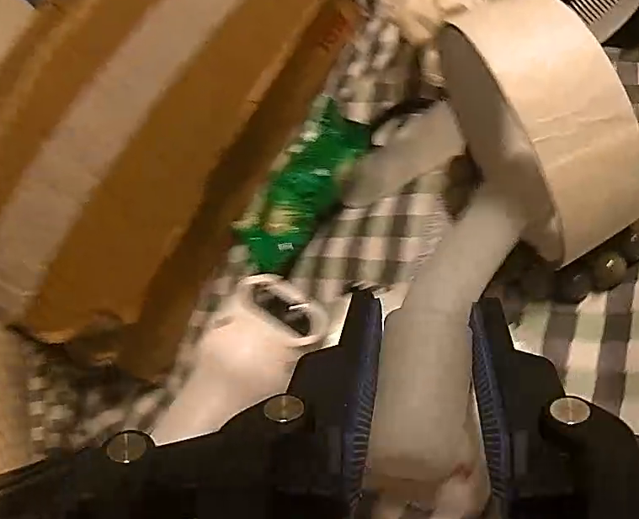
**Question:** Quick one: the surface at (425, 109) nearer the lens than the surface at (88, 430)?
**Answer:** Yes.

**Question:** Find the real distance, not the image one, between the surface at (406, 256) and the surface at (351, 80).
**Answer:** About 0.132 m.

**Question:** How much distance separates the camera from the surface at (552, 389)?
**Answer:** About 0.087 m.

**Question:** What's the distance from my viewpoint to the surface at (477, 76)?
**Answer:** About 0.131 m.

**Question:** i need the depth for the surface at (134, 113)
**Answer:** About 0.217 m.

